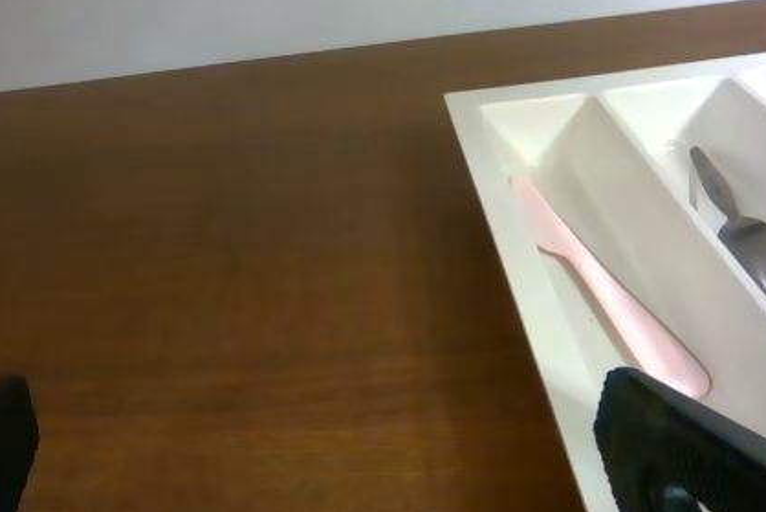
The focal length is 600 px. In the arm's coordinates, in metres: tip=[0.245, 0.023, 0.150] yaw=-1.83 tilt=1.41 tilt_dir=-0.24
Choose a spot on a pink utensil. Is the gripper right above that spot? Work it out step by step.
Pink utensil: pixel (667, 362)
Where the gripper would land: below the image
Gap right in the image ≈ 0.138 m
Gap up in the image ≈ 0.117 m
Image right, in the arm's axes = (cos(yaw), sin(yaw)) = (cos(-1.83), sin(-1.83)) = (-0.256, -0.967)
Image up, in the arm's axes = (-sin(yaw), cos(yaw)) = (0.967, -0.256)
Move = gap right · image right + gap up · image up = 0.138 · (-0.256, -0.967) + 0.117 · (0.967, -0.256) = (0.078, -0.163) m
Goal = tip + move = (0.245, 0.023) + (0.078, -0.163) = (0.323, -0.140) m
Distance to move = √(0.078² + (-0.163)²) = 0.181 m
Lined up (within 0.02 m)? 0.181 ≥ 0.02, so no
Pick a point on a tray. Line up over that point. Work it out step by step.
Tray: pixel (598, 134)
Where the gripper would land: below the image
Gap right in the image ≈ 0.156 m
Gap up in the image ≈ 0.265 m
Image right, in the arm's axes = (cos(yaw), sin(yaw)) = (cos(-1.83), sin(-1.83)) = (-0.256, -0.967)
Image up, in the arm's axes = (-sin(yaw), cos(yaw)) = (0.967, -0.256)
Move = gap right · image right + gap up · image up = 0.156 · (-0.256, -0.967) + 0.265 · (0.967, -0.256) = (0.216, -0.219) m
Goal = tip + move = (0.245, 0.023) + (0.216, -0.219) = (0.461, -0.196) m
Distance to move = √(0.216² + (-0.219)²) = 0.308 m
Lined up to begin with (within 0.02 m)? 0.308 ≥ 0.02, so no
